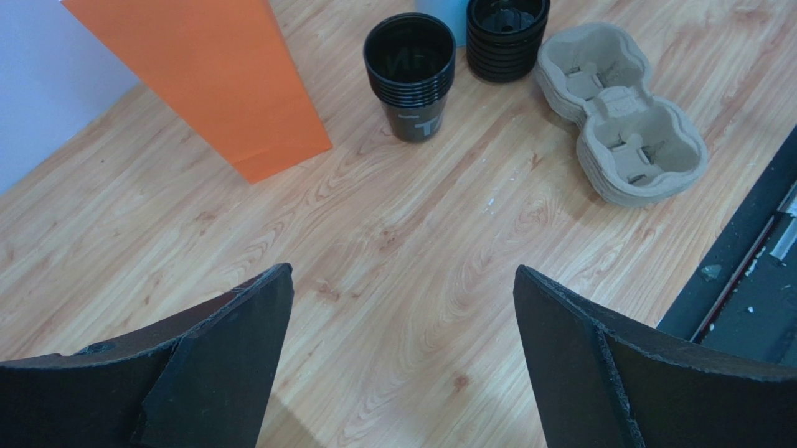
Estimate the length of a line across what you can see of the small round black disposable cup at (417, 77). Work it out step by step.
Real size ≈ 8.2 cm
Edges: (368, 77), (453, 77)
Size in pixels = 453 - 368 = 85 px
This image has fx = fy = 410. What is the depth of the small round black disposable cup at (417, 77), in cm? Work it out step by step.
Distance = focal length · real size / size in pixels = 410 · 8.2 / 85 = 39.6 cm
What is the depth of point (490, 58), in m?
0.48
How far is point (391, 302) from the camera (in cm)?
43.7
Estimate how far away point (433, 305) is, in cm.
43.2
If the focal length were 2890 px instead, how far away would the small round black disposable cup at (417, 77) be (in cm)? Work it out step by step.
Distance = focal length · real size / size in pixels = 2890 · 8.2 / 85 = 278.8 cm
